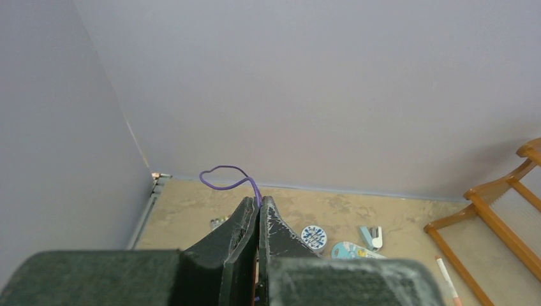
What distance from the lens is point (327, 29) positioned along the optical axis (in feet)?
1.54

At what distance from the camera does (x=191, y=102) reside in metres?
0.61

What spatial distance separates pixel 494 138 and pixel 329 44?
17.34 inches

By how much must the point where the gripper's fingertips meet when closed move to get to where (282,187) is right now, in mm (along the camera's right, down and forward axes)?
(30, 67, 658)

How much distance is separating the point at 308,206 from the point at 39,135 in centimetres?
59.9

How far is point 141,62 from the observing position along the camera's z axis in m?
0.55

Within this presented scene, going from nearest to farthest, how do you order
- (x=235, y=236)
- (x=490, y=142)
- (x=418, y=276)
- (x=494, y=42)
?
1. (x=418, y=276)
2. (x=235, y=236)
3. (x=494, y=42)
4. (x=490, y=142)

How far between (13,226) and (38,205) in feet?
0.15

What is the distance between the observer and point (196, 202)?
2.494ft

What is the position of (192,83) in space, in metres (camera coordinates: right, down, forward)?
(-0.174, -0.152, 0.578)

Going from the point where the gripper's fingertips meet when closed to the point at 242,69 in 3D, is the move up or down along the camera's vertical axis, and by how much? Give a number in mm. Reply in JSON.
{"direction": "up", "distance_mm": 195}

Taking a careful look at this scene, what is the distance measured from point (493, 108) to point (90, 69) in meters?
0.81

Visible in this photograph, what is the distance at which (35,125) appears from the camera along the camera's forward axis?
429 millimetres

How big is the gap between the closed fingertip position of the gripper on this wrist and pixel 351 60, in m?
0.43

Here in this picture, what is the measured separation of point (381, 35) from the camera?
465 millimetres

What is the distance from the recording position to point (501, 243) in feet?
2.29

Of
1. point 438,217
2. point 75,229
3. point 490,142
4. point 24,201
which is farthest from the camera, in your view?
point 438,217

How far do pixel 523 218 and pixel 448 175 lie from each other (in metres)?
0.19

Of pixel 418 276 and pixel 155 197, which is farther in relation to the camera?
pixel 155 197

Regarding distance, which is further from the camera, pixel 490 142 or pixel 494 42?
pixel 490 142

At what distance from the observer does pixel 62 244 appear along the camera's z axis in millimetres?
502

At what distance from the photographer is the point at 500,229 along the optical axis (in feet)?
1.82

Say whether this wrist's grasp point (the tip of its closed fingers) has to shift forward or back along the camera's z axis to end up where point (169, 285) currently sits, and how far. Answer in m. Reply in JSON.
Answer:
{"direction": "back", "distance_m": 0.118}

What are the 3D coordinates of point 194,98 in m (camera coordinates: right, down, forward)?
(-0.178, -0.126, 0.606)

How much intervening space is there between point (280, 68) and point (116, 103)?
0.39 m

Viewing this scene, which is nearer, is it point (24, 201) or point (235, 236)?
point (235, 236)

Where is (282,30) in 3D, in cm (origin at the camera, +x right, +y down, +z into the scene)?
(1.5, -21.9, 47.6)
